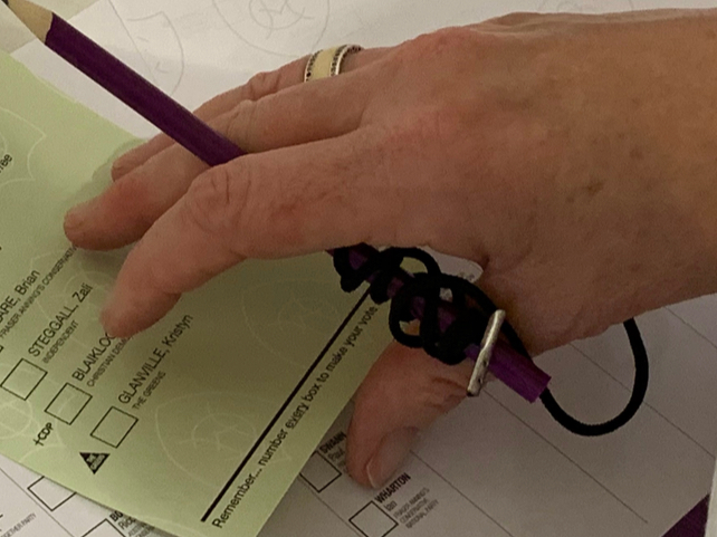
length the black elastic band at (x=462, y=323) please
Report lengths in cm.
7.8
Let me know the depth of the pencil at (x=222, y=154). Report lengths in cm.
34.0
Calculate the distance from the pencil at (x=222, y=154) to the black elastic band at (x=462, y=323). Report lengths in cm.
6.9
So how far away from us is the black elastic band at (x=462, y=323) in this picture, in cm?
32.3
